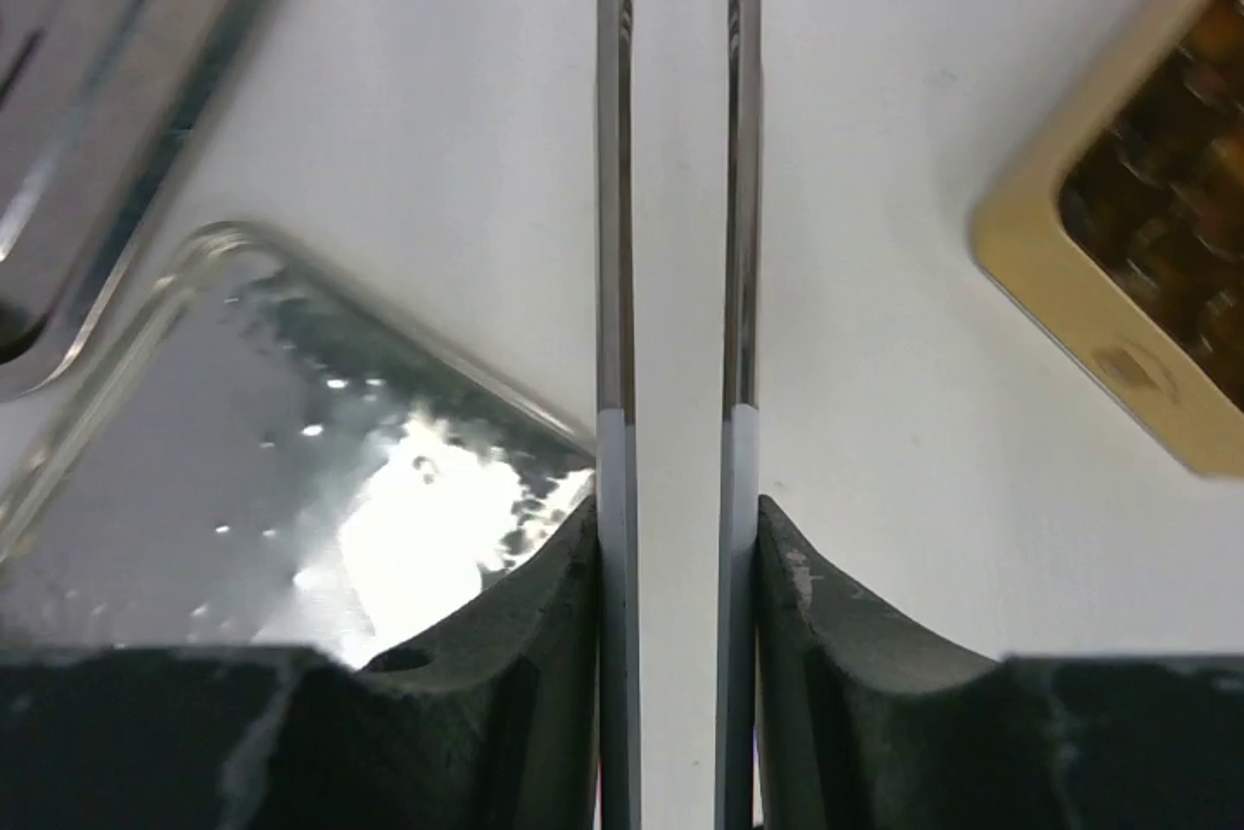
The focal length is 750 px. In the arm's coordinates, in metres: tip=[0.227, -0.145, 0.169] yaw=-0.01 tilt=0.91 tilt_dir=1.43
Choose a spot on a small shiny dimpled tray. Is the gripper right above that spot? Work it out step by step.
Small shiny dimpled tray: pixel (1234, 197)
Going straight down, the gripper lands at: (621, 468)
Gap right in the image ≈ 0.247 m
Gap up in the image ≈ 0.109 m
Image right, in the arm's axes = (cos(yaw), sin(yaw)) = (cos(-0.01), sin(-0.01)) = (1.000, -0.010)
Image up, in the arm's axes = (-sin(yaw), cos(yaw)) = (0.010, 1.000)
Move = gap right · image right + gap up · image up = 0.247 · (1.000, -0.010) + 0.109 · (0.010, 1.000) = (0.248, 0.107) m
Goal = tip + move = (0.227, -0.145) + (0.248, 0.107) = (0.475, -0.038) m
Distance to move = √(0.248² + 0.107²) = 0.270 m
Lined up (within 0.02 m)? 0.270 ≥ 0.02, so no
